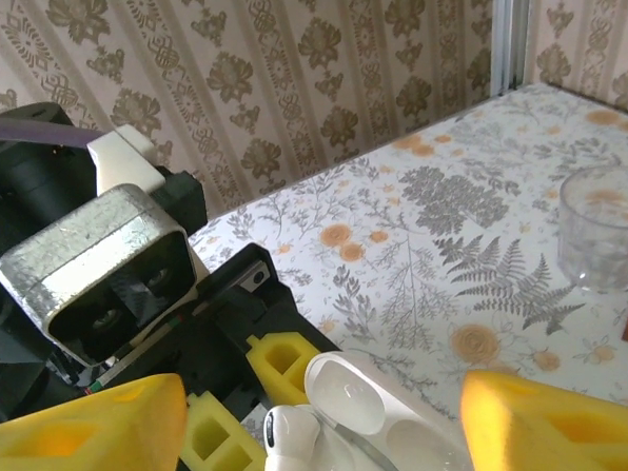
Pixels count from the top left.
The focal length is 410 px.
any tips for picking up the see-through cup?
grip it gently and keep it upright
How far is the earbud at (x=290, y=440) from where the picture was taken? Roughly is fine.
The earbud at (x=290, y=440) lies at roughly 12 centimeters from the camera.
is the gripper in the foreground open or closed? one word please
open
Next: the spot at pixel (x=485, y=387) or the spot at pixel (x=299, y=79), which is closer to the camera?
Comparing the spot at pixel (x=485, y=387) with the spot at pixel (x=299, y=79), the nearer to the camera is the spot at pixel (x=485, y=387).
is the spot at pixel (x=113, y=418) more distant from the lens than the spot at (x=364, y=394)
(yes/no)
no
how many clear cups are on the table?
just one
